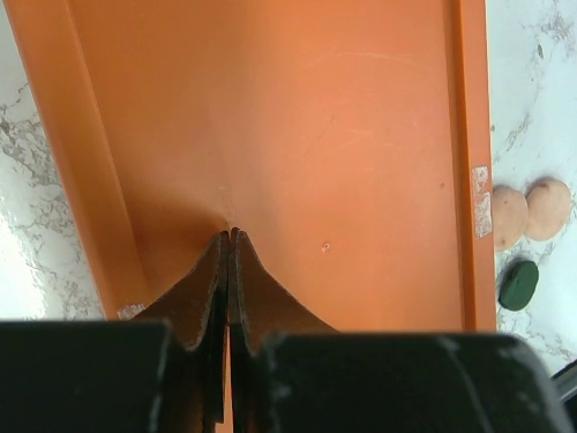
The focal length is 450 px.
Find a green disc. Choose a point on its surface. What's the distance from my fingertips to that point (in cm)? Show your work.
Where the fingertips would meet: at (227, 240), depth ≈ 14.9 cm
Green disc: at (522, 277), depth ≈ 43.0 cm
Forward = object depth − fingertip depth = 43.0 − 14.9 = 28.1 cm
Right of the fingertips ≈ 27.9 cm
Down from the fingertips ≈ 7.1 cm
Straight-line distance = √(forward² + right² + down²) = √(28.1² + 27.9² + 7.1²) = 40.2 cm
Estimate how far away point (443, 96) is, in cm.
17.3
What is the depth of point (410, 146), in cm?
17.3
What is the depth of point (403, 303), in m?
0.190
